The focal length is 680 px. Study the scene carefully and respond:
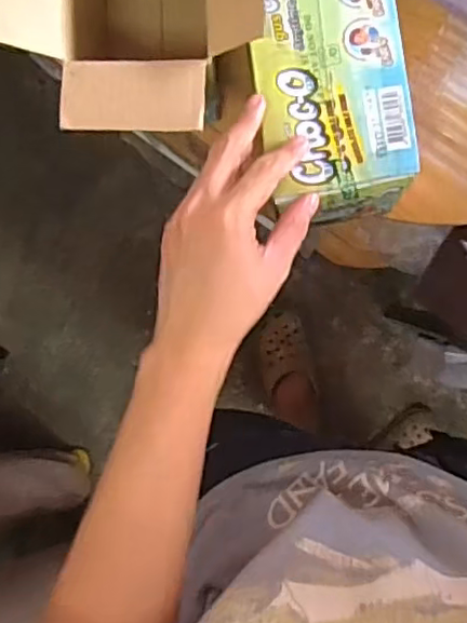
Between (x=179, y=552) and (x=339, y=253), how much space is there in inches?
36.58

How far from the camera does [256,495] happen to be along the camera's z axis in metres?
0.530

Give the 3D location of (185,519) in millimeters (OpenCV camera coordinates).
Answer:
(-27, 122, 402)

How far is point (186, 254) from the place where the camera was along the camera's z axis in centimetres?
41.3

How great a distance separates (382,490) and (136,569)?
18.7 cm

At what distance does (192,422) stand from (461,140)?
0.356m

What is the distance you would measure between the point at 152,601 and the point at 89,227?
3.500 feet

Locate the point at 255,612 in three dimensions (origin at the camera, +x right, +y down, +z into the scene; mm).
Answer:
(13, 159, 363)

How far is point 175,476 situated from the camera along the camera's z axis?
0.400 m

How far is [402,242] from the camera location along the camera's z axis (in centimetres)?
86.4

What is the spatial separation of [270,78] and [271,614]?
1.096 feet

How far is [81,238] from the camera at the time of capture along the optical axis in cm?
136.5

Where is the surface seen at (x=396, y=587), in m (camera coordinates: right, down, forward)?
(0.095, 0.160, 0.393)

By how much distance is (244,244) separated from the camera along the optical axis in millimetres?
410

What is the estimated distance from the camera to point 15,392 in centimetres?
137.0

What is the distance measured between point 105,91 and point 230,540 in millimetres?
329

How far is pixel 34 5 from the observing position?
0.456 metres

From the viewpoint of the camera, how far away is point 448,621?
375mm
